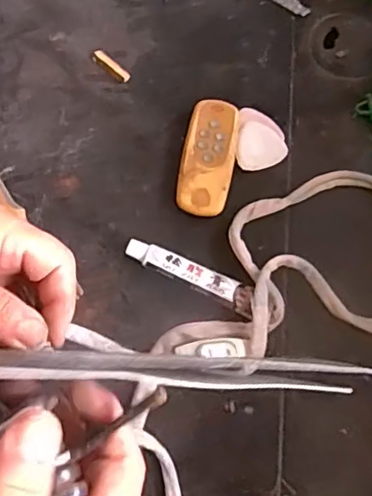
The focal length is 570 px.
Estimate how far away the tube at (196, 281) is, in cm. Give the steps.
Edges: (128, 242), (250, 304)
Physical size parallel to the image plane: about 11.2 cm
Size in pixels = sqrt((250 - 128)^2 + (304 - 242)^2) = 137 px
Depth = focal length * physical size / size in pixels = 570 * 11.2 / 137 = 46.6 cm
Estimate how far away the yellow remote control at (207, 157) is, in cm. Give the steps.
Edges: (220, 100), (196, 216)
Physical size parallel to the image plane: about 10.3 cm
Size in pixels = sqrt((220 - 196)^2 + (216 - 100)^2) = 118 px
Depth = focal length * physical size / size in pixels = 570 * 10.3 / 118 = 49.8 cm
